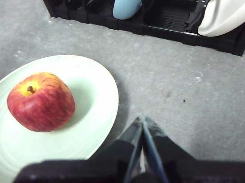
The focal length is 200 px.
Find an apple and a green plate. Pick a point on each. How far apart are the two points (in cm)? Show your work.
Apple: pixel (40, 101), depth ~ 22.7 cm
Green plate: pixel (92, 109), depth ~ 28.8 cm
Difference in the image plane ~ 4.7 cm
Depth difference = 28.8 - 22.7 = 6.1 cm
Total distance = sqrt(difference in the image plane**2 + depth difference**2) = sqrt(4.7**2 + 6.1**2) = 7.7 cm
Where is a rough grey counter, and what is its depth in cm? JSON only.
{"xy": [197, 100], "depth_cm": 28.8}
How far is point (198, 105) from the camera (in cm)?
28.4
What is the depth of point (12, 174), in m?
0.23
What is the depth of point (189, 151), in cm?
24.7
